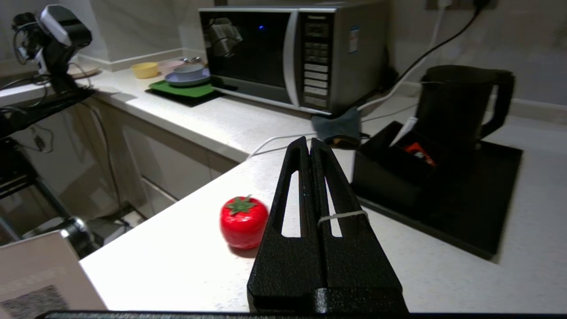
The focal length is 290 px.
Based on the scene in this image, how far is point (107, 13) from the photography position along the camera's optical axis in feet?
4.120

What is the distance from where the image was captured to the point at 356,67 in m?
0.780

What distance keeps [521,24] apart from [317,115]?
22.15 inches

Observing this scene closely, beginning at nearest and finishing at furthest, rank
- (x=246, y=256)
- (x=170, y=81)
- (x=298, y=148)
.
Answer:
1. (x=298, y=148)
2. (x=246, y=256)
3. (x=170, y=81)

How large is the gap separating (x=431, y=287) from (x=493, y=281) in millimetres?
85

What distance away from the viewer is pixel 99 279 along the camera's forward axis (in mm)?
399

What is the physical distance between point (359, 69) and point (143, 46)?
1.137 metres

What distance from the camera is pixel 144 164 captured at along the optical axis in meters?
1.221

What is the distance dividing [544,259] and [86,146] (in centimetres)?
165.4

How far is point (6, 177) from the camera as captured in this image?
35.15 inches

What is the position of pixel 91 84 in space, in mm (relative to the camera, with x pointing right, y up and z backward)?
(-811, 337, -1197)

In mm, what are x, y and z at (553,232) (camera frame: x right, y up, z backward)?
(417, -106, -445)

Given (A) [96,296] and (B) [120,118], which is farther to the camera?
(B) [120,118]

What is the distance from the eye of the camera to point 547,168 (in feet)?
1.930

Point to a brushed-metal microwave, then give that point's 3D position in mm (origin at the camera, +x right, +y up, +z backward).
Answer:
[292, 49], at (18, 284, -707)

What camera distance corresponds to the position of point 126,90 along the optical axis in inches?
43.60

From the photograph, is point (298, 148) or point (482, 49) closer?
point (298, 148)

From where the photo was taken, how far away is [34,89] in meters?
1.070
